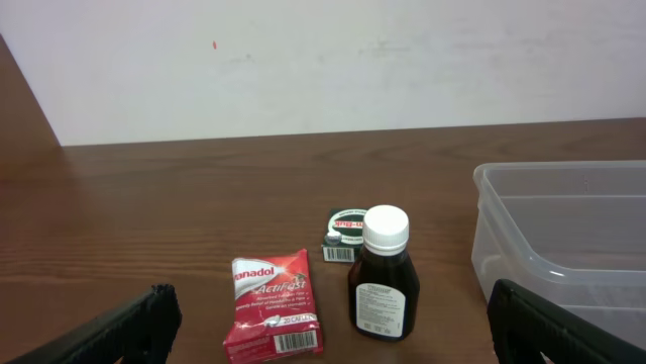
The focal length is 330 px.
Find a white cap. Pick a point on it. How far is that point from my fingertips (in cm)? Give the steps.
Where the fingertips would meet: pixel (322, 298), depth ≈ 9.5 cm
White cap: pixel (385, 218), depth ≈ 21.4 cm
Ahead = object depth - fingertip depth = 21.4 - 9.5 = 11.9 cm
Right of the fingertips ≈ 3.9 cm
Down from the fingertips ≈ -1.0 cm
Straight-line distance = √(ahead² + right² + down²) = √(11.9² + 3.9² + (-1.0)²) = 12.6 cm
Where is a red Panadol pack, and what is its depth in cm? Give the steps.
Position in the image: (275, 332)
Opposite edges: (235, 311), (313, 300)
Span in the image = √((313 - 235)² + (311 - 300)²) = 79 px
Physical span ≈ 5.9 cm
Depth = focal length × physical span / span in the image = 330 × 5.9 / 79 = 24.6 cm
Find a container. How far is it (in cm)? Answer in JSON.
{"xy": [559, 242], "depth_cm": 32.3}
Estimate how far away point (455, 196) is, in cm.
42.0
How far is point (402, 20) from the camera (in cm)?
51.8
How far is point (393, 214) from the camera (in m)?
0.217
